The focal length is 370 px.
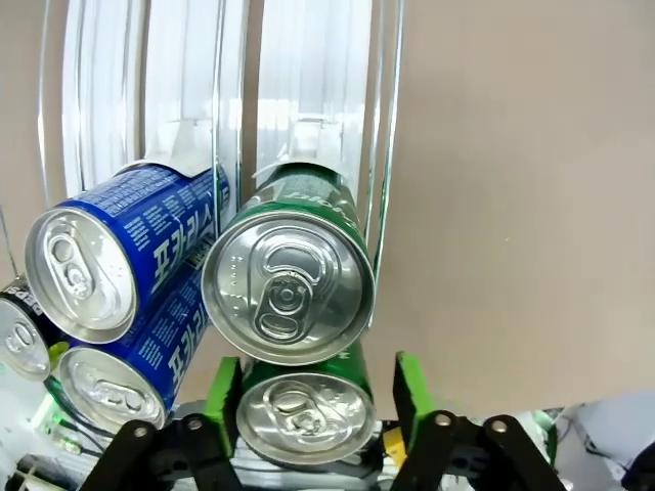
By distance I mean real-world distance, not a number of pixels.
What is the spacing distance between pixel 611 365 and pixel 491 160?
0.279m

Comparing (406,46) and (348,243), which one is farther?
(406,46)

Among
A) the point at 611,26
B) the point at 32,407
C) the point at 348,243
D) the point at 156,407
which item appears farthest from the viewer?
the point at 32,407

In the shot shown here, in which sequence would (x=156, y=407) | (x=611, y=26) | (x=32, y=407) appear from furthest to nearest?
(x=32, y=407) > (x=611, y=26) > (x=156, y=407)

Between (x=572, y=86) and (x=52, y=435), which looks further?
(x=52, y=435)

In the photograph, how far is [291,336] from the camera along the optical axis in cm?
11.3

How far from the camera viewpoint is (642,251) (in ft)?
0.842

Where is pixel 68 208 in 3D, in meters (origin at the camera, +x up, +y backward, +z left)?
(0.015, -0.100, 0.085)

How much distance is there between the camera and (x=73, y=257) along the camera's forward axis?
0.340 ft

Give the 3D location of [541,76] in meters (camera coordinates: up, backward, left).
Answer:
(0.123, -0.207, -0.147)

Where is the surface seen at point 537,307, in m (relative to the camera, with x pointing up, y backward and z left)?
(-0.044, -0.276, -0.175)

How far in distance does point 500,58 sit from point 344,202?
0.163 metres

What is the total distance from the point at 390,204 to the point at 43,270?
201 millimetres

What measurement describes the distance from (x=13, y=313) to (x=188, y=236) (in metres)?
0.102

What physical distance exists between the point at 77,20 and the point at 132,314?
0.223 m

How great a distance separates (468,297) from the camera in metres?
0.271

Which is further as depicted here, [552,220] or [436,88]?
[552,220]

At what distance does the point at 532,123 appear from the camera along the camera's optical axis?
22.0 cm

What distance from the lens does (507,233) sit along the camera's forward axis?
0.251m

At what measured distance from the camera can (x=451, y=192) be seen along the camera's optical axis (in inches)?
9.44

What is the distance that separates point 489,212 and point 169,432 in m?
0.235

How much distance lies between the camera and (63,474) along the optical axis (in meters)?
0.635

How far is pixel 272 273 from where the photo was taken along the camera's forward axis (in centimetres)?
10.5
